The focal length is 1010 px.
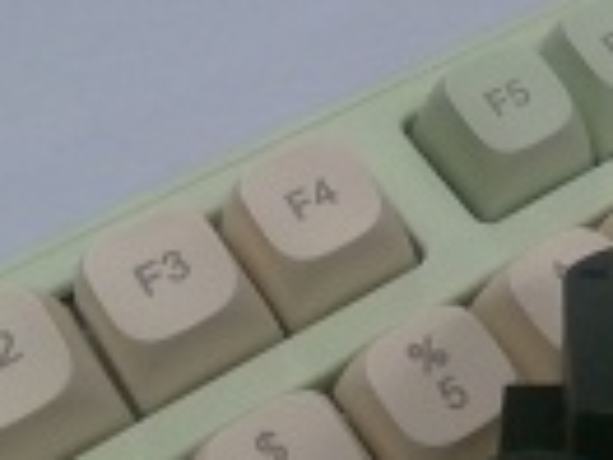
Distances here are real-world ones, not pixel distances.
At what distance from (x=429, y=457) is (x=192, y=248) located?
0.117 ft

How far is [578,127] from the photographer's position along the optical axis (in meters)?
0.13

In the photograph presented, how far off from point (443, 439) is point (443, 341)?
0.01 meters

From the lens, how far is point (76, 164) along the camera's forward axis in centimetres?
18.4

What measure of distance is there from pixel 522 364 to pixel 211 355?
0.113 feet

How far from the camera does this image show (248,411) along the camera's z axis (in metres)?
0.11

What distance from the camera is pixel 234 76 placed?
0.19 metres

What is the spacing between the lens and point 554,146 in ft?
0.41

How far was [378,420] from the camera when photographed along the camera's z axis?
106 millimetres

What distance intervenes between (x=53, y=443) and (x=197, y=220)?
0.03 metres

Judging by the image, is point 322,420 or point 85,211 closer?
point 322,420

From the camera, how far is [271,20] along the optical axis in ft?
0.66

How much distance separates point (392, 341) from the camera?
0.11m

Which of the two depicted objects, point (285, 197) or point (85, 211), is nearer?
point (285, 197)

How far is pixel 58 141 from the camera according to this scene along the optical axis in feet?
0.62

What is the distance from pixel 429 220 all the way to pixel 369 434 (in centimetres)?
3.3

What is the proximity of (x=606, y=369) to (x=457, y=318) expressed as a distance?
0.110 ft

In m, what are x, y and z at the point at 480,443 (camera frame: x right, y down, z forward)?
(0.018, 0.023, 0.104)

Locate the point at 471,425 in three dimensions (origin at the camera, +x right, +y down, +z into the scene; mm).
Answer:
(17, 20, 104)

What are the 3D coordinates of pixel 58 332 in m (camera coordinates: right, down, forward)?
(-0.025, 0.011, 0.113)
